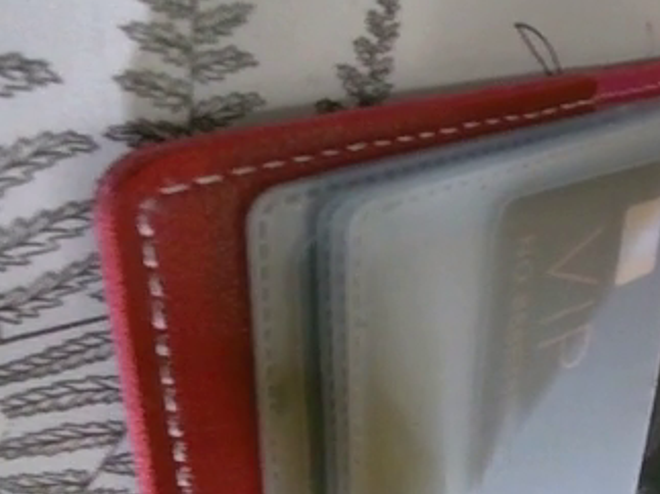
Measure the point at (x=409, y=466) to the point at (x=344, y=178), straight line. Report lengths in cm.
Estimated: 4 cm.
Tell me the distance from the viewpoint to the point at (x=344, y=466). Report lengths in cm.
Roughly 9 cm.
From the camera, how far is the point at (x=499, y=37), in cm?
9 cm or so.
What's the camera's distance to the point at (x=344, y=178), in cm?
The point at (x=344, y=178) sits about 8 cm away.
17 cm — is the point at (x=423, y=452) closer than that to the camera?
Yes.
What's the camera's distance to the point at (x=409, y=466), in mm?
The camera is 92 mm from the point at (x=409, y=466).
